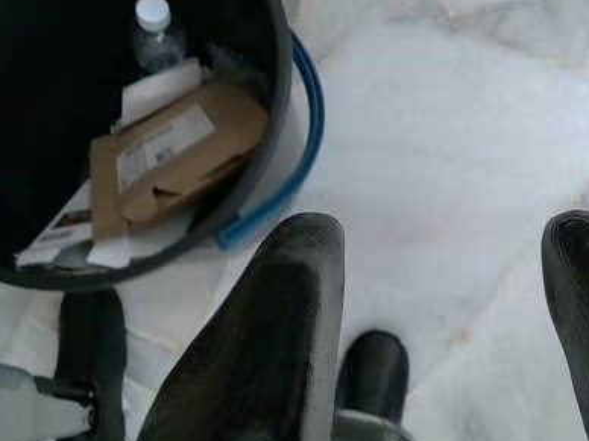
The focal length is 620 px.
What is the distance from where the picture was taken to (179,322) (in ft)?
2.203

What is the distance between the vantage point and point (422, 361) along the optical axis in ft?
2.048

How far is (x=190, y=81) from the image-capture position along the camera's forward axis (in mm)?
529

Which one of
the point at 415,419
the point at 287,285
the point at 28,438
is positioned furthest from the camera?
the point at 415,419

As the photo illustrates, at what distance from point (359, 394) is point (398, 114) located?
287 mm

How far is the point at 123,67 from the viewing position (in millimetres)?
598

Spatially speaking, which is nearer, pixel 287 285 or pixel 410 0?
pixel 287 285

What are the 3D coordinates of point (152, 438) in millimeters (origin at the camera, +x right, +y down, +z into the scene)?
(-14, 21, 63)

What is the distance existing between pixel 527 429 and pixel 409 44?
1.360ft

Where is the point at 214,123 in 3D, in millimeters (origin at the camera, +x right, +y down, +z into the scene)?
(-62, -77, 488)

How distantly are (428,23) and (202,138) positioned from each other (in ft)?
1.012

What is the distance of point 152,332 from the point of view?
675 millimetres

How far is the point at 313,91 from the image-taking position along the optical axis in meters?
0.530

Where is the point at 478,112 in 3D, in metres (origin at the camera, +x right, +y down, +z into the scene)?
(0.194, -0.114, 0.633)

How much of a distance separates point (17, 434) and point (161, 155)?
219 millimetres

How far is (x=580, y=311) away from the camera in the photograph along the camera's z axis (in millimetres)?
80

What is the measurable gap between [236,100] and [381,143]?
20.8 cm

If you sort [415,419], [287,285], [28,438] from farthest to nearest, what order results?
1. [415,419]
2. [28,438]
3. [287,285]

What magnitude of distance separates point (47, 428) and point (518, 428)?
1.394 feet

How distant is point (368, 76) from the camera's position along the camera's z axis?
65.3 centimetres

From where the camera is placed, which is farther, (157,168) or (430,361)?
(430,361)

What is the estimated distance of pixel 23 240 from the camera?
18.55 inches

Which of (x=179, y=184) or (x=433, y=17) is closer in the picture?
(x=179, y=184)
